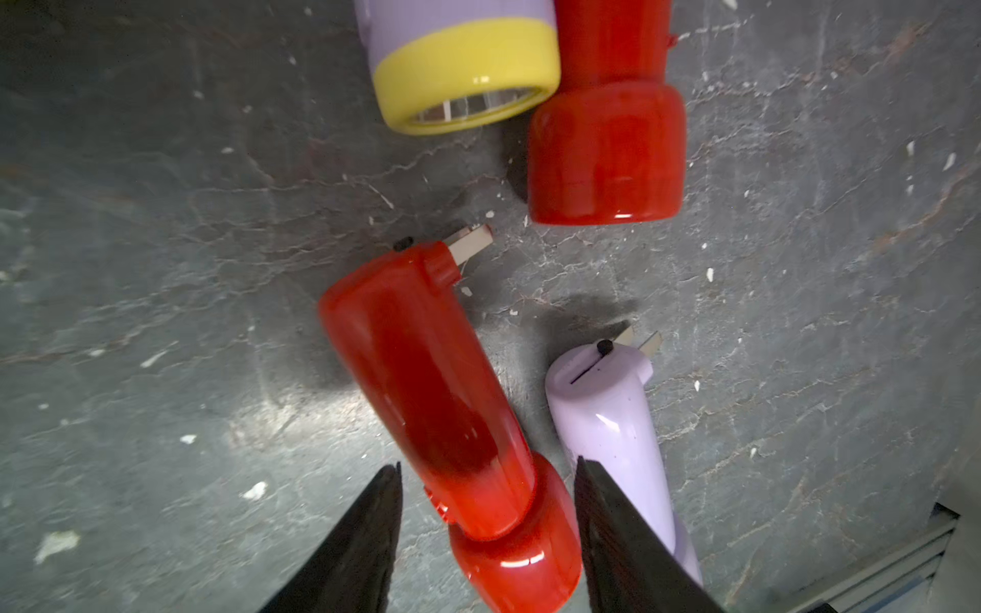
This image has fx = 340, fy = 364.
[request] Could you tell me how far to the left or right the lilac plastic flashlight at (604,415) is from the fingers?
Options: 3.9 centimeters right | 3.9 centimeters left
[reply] 3.9 centimeters right
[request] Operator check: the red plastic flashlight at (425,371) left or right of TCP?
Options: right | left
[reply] left
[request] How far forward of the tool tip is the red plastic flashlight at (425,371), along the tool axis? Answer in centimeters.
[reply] 0.6 centimeters
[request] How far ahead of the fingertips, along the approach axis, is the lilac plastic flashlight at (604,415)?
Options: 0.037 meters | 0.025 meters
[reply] 0.025 meters
